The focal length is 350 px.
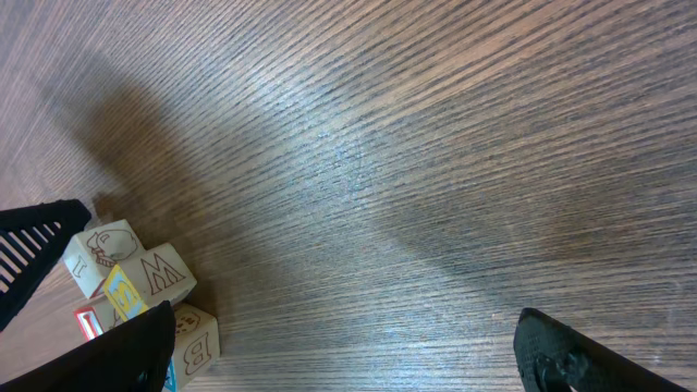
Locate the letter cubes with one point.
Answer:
(136, 281)

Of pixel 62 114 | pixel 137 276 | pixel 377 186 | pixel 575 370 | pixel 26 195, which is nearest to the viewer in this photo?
pixel 575 370

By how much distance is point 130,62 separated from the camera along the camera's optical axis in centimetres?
17.7

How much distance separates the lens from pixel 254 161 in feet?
0.508

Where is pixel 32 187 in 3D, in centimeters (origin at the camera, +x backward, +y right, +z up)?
(-26.8, -24.0, 0.6)

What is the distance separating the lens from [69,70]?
20.4 centimetres

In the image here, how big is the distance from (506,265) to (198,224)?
0.482 feet

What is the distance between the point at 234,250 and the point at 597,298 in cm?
14.9

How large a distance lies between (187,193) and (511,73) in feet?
0.510

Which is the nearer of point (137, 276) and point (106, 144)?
point (137, 276)

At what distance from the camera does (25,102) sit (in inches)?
9.39

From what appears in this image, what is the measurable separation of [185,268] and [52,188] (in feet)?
0.468

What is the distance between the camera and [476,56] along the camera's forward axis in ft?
0.342

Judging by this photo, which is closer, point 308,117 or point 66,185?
point 308,117

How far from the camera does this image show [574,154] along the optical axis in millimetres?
99

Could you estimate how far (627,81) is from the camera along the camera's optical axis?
0.294ft

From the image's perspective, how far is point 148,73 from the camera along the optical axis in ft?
0.566

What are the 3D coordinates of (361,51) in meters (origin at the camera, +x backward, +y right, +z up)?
(-0.120, 0.005, 0.049)
